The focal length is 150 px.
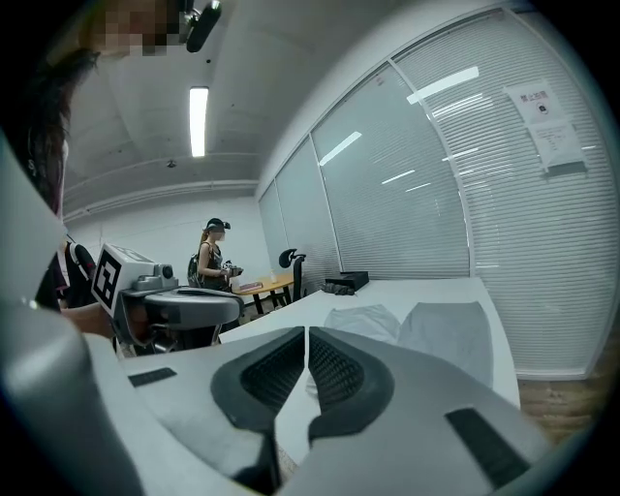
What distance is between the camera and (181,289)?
161mm

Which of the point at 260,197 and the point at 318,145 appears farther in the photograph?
the point at 260,197

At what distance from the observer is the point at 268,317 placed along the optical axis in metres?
0.77

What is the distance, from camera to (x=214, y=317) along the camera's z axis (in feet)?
0.40

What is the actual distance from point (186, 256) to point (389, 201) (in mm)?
3302

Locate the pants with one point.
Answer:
[440, 329]

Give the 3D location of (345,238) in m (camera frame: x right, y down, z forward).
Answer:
(0.321, -0.114, 1.331)

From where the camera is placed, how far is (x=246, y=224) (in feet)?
9.68

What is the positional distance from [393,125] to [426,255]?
0.90m

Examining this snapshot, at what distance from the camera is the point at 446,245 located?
0.68 meters

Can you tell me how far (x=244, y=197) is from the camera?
2.98 metres

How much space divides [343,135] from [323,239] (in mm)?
1047

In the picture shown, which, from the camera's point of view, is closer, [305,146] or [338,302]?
[338,302]

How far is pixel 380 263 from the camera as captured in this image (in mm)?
1081

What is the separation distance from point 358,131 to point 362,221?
2.453 feet

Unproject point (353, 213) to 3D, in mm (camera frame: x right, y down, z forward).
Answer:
(362, -321, 1206)

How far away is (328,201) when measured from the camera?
140.3 cm
